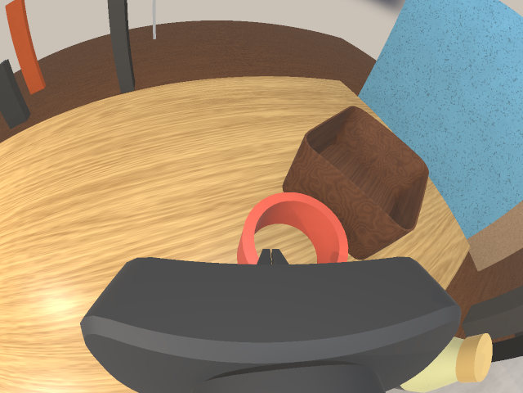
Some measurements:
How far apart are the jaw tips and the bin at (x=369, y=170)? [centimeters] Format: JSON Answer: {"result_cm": 25.7}
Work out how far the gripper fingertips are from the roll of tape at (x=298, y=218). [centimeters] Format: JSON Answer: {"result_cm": 9.3}
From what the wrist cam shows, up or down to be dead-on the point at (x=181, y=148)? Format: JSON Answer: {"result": "up"}
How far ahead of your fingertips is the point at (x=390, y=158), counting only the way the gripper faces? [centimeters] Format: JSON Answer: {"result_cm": 15.9}
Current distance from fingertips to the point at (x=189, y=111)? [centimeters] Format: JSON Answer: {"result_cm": 27.4}
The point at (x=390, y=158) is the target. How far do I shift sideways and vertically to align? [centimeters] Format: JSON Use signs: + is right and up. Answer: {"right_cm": 18.7, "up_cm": 4.2}
